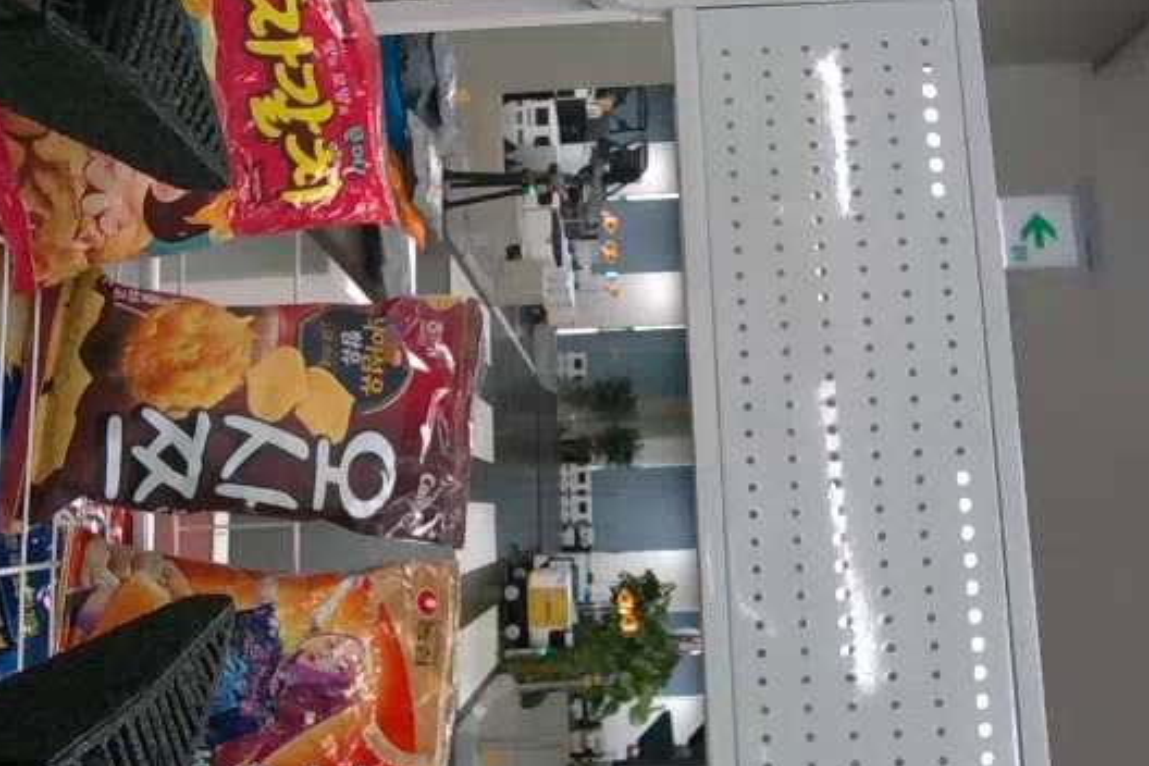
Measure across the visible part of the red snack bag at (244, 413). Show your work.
Actual span ~ 24.1 cm
Opposite edges: (21, 399), (468, 429)
Apparent span = sqrt((468 - 21)**2 + (429 - 399)**2) = 448 px
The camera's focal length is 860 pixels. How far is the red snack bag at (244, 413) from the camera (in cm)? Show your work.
Distance from the camera = focal length * actual span / apparent span = 860 * 24.1 / 448 = 46.3 cm
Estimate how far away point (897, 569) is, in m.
0.490
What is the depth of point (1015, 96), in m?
2.540
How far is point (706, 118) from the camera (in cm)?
52.4
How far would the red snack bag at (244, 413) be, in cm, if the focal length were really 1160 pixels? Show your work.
Distance from the camera = focal length * actual span / apparent span = 1160 * 24.1 / 448 = 62.4 cm
